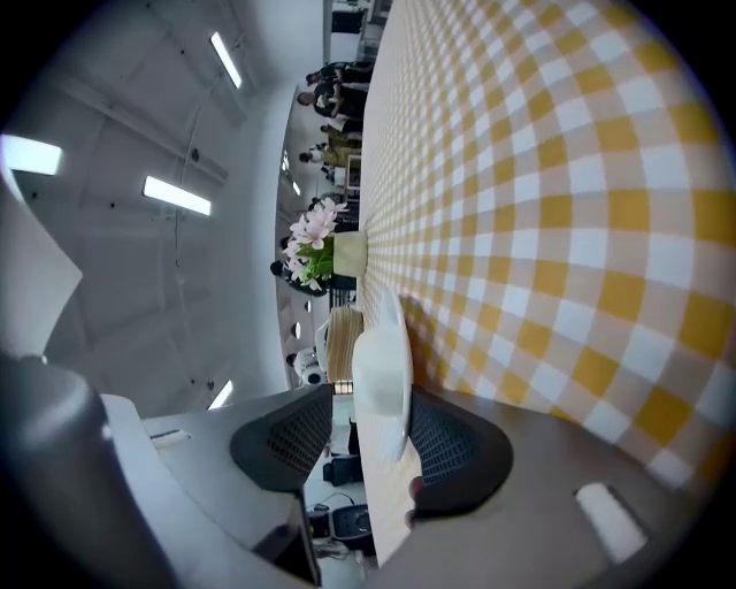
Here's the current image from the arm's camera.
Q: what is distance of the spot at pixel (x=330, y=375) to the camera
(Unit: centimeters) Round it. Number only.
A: 41
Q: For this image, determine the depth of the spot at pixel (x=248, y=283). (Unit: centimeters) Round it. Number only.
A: 305
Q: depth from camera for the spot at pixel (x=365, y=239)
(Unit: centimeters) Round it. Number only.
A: 38
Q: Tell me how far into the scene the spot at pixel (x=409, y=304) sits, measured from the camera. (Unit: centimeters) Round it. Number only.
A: 15
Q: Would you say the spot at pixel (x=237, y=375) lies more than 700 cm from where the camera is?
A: nope
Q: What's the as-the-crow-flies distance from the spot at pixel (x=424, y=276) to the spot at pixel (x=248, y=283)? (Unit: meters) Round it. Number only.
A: 3.82
